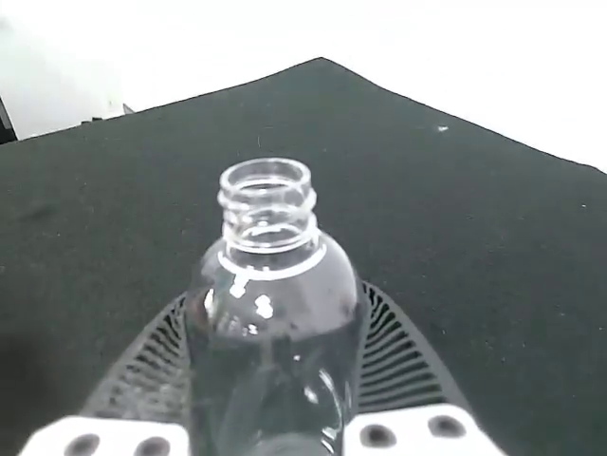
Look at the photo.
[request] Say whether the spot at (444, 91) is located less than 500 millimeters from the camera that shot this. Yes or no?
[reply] Yes
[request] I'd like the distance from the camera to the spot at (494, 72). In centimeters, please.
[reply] 36.2 centimeters
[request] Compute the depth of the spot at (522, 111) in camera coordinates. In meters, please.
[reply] 0.352 meters
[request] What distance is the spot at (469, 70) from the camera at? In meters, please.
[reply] 0.375 meters
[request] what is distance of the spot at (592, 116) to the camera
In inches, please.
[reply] 12.7 inches
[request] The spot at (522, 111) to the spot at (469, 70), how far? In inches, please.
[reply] 2.3 inches
